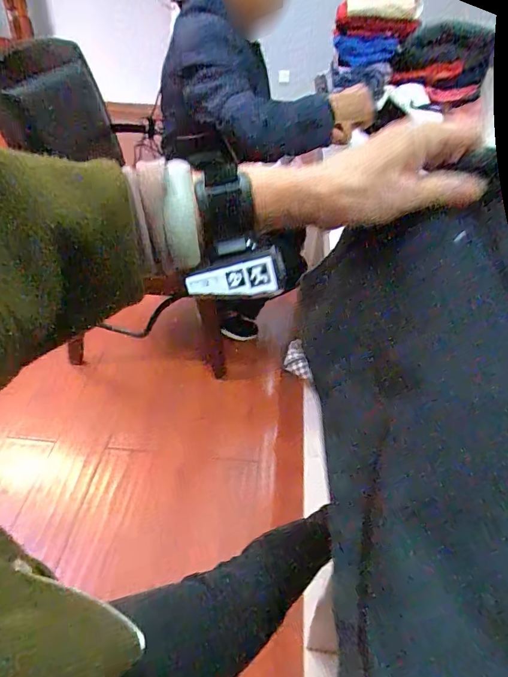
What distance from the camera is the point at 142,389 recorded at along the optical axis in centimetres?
147.5

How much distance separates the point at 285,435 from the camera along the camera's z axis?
1.38 metres

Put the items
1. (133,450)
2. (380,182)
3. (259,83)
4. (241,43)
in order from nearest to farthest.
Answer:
(380,182) → (241,43) → (259,83) → (133,450)

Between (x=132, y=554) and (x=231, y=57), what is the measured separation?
4.335 feet

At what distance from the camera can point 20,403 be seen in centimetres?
143.5

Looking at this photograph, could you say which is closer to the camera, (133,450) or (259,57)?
(259,57)

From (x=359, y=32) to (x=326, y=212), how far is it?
125.4 cm

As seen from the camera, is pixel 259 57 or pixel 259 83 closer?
pixel 259 57

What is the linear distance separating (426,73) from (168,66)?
0.77 m

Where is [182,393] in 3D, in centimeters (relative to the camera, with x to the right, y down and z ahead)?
(-23.5, 18.2, 146.8)

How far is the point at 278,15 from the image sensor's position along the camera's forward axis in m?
1.06

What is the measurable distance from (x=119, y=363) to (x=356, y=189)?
131.6 cm

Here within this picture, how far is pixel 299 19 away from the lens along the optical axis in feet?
3.74

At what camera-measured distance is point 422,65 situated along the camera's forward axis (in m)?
1.29

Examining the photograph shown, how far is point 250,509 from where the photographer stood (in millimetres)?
1295

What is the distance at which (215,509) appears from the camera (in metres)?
1.30

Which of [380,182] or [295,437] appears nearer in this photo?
[380,182]

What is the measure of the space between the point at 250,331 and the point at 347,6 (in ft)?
3.43

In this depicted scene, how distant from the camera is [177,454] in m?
1.40

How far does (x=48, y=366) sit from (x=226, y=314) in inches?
23.84

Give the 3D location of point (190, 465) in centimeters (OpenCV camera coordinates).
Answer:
(-19.7, 39.2, 138.1)

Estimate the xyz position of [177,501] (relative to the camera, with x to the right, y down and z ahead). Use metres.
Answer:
(-0.226, 0.482, 1.324)

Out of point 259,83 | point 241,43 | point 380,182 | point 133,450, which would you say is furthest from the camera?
point 133,450
